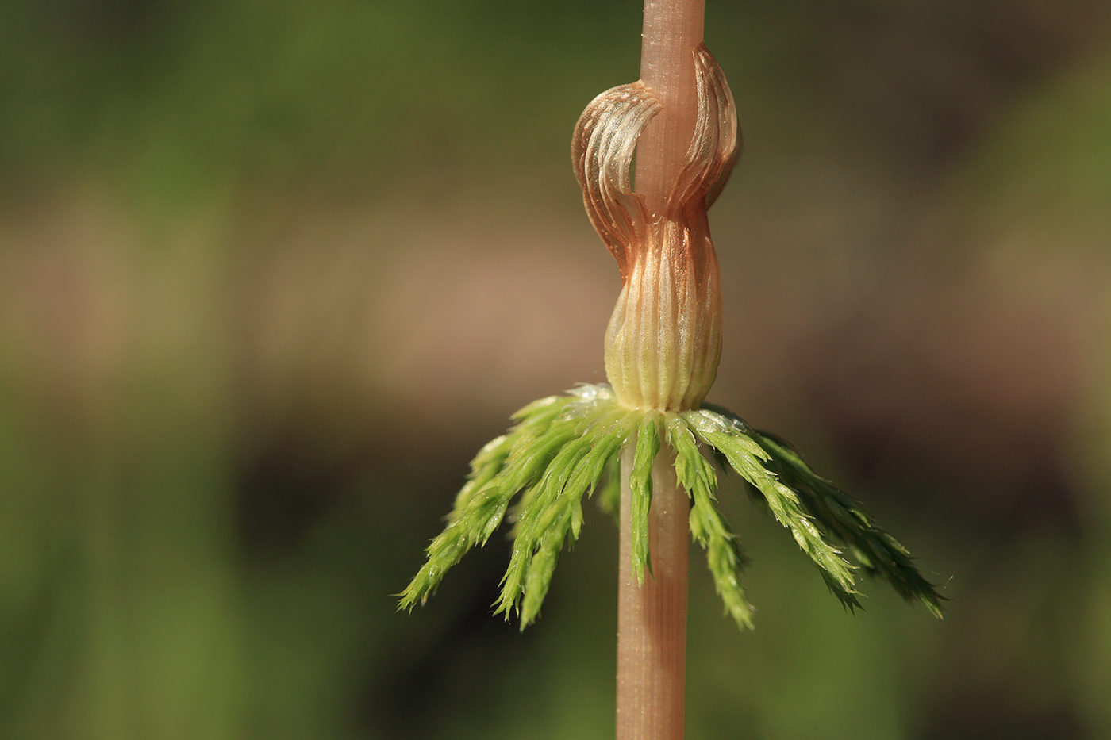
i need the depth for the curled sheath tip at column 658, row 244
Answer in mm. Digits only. 82
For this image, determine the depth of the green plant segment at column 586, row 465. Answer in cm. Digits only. 8.0
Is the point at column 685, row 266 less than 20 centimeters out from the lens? Yes
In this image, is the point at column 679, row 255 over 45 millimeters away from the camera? Yes
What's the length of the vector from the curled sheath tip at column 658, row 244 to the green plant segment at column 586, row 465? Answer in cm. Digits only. 1.3
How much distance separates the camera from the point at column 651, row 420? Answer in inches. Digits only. 3.2
